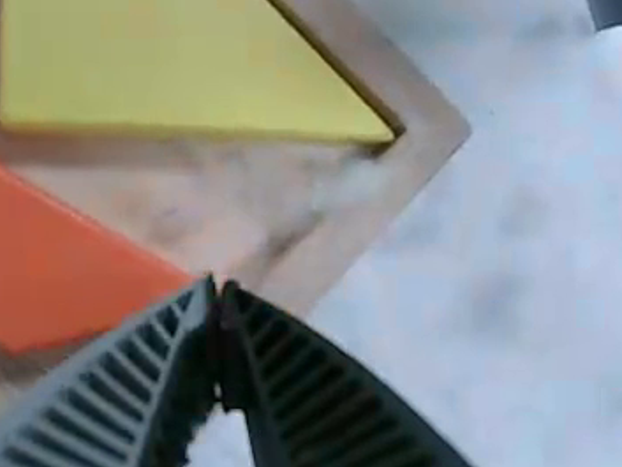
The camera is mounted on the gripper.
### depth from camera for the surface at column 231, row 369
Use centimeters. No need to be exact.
~12 cm

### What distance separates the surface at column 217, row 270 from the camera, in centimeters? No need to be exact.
~14 cm

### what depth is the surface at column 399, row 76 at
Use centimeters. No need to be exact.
~15 cm

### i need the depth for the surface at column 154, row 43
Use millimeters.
~133 mm

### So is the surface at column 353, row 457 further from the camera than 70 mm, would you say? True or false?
true

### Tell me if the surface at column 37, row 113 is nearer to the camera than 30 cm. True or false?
true

